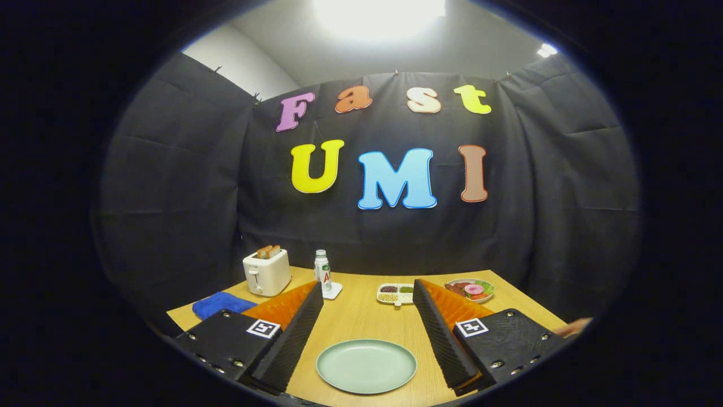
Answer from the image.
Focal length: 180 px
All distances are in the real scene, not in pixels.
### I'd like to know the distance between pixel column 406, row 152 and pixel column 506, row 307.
0.849 m.

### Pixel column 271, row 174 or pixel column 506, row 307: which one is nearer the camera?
Pixel column 506, row 307.

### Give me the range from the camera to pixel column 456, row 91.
0.739 m.

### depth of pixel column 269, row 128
1.004 m.

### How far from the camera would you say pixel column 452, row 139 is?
0.759 m.

